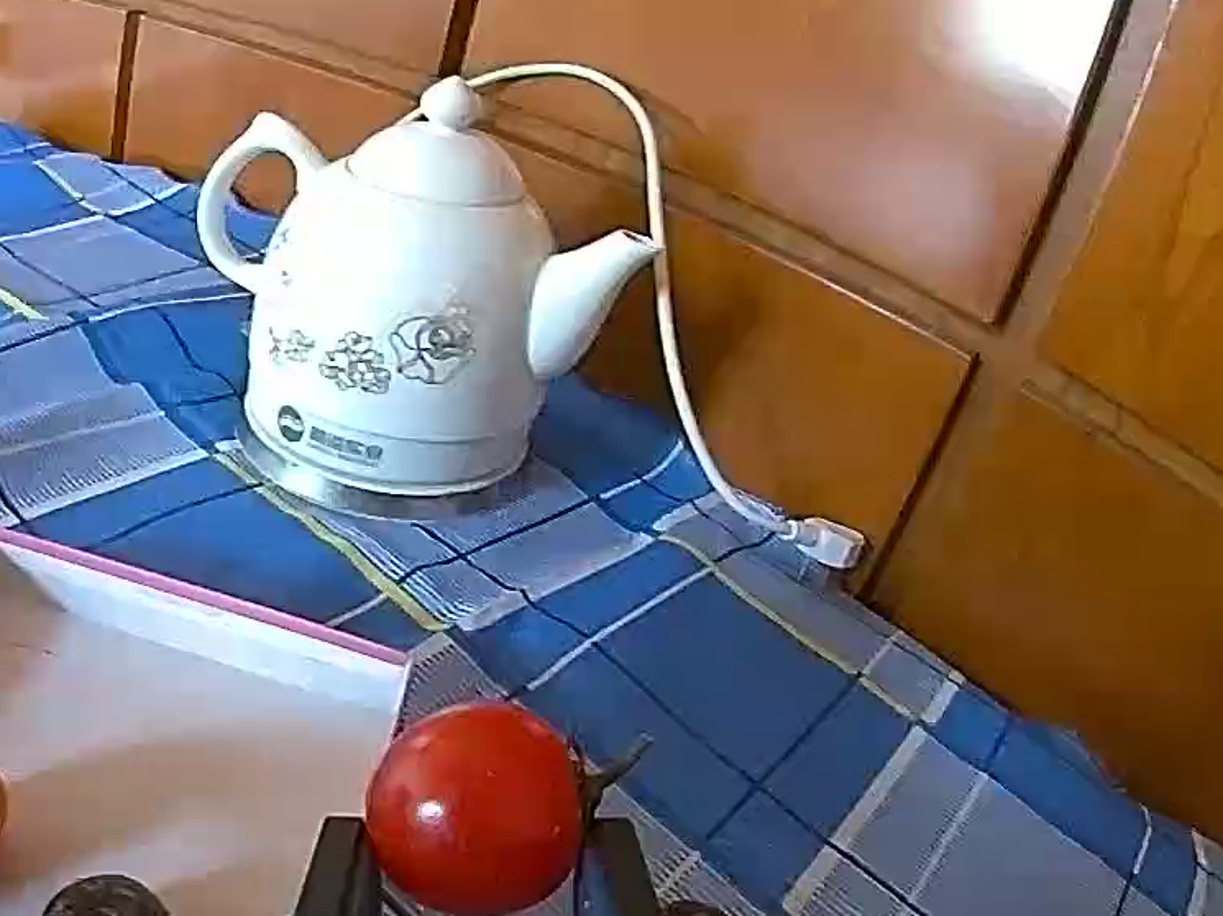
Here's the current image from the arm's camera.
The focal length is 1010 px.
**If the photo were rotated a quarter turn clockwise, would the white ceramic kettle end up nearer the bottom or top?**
top

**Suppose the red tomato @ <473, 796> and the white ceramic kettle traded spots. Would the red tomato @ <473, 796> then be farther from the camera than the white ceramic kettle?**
yes

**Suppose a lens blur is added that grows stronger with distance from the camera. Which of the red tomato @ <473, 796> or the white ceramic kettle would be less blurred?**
the red tomato

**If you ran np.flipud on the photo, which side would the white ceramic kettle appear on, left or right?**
left

